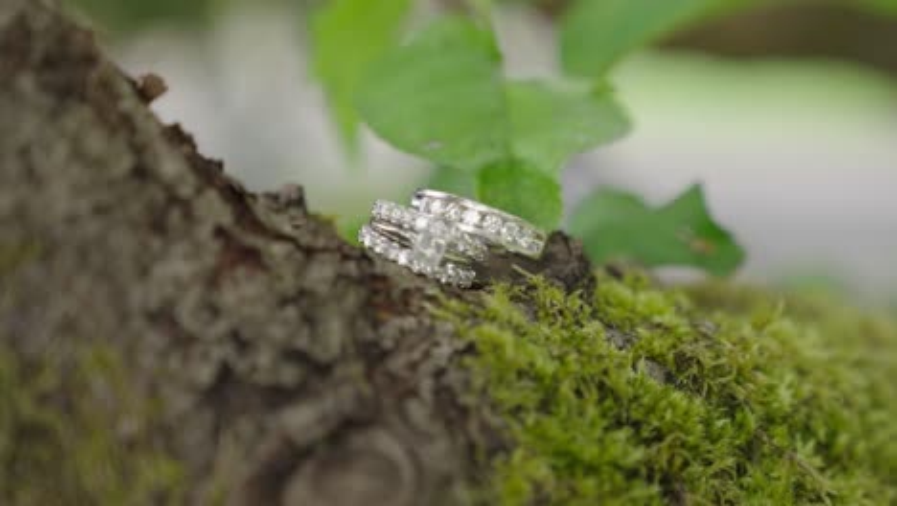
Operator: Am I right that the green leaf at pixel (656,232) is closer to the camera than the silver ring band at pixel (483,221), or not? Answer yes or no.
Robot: No.
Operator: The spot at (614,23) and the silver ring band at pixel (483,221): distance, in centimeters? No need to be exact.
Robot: 7 centimeters.
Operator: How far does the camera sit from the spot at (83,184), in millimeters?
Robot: 162 millimeters.
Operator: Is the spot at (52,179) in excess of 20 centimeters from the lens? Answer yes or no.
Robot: No.
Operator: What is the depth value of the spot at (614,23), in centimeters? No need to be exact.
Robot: 26 centimeters.
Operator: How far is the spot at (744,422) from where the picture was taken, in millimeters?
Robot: 195 millimeters.
